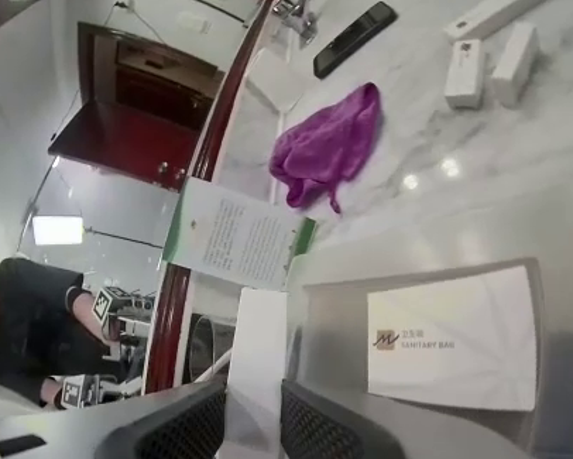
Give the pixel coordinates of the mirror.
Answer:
(126, 119)

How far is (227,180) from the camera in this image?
311 mm

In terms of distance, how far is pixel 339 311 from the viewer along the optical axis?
0.127 meters

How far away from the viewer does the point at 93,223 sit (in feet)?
4.853

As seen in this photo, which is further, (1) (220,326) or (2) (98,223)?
(2) (98,223)

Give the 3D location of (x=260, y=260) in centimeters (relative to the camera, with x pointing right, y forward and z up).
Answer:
(-2.7, 22.2, -3.3)

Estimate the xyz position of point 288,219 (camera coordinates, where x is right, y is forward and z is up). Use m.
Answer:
(0.002, 0.234, 0.011)

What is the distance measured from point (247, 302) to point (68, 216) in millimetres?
2020

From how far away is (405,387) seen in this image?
72mm

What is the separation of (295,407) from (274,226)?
0.173 m

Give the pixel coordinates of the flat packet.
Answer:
(457, 339)

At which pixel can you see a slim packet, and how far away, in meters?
(257, 329), 0.110 meters

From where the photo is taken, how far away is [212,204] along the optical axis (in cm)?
21.2

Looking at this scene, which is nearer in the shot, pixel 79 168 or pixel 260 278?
pixel 260 278

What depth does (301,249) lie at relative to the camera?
236 millimetres

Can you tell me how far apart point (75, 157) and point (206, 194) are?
66.13 inches

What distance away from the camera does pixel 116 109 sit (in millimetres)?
1413

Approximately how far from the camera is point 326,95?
0.326 m

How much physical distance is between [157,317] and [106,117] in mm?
2005

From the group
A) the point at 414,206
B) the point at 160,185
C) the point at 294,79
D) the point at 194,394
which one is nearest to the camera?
the point at 194,394
